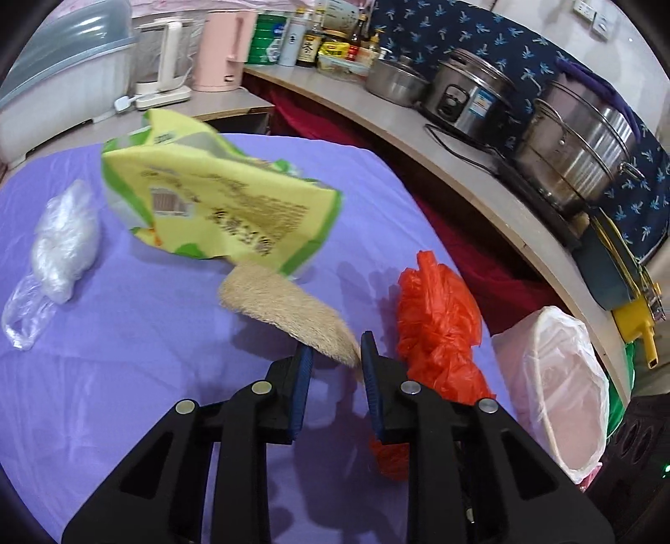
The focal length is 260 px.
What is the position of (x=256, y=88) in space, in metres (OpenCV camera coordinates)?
(-0.223, -0.517, 0.566)

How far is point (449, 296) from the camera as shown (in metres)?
0.145

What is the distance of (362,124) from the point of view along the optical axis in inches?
16.72

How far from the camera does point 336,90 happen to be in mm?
525

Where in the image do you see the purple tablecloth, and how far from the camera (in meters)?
(125,336), 0.123 meters

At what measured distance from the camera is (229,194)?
127 millimetres

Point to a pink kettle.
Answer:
[222, 53]

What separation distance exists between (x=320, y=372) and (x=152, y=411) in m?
0.111

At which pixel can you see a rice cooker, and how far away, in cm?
[472,101], 49.5 cm

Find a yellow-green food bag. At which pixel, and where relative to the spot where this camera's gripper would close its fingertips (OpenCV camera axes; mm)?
[218,204], offset (-68, -74, 5)

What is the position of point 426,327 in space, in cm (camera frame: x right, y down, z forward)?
(5.1, 3.1, 13.5)

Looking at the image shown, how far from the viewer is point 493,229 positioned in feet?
1.428

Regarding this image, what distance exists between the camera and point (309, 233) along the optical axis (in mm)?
148

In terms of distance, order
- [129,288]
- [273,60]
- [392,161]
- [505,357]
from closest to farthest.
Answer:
[129,288] < [505,357] < [392,161] < [273,60]

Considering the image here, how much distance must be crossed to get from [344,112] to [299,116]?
0.503 feet

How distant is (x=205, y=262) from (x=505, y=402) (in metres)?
0.295

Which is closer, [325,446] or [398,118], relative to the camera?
[325,446]

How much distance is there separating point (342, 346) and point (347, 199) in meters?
0.201

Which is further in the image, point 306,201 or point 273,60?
point 273,60

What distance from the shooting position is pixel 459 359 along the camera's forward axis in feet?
0.391

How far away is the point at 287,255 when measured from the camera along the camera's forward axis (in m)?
0.162
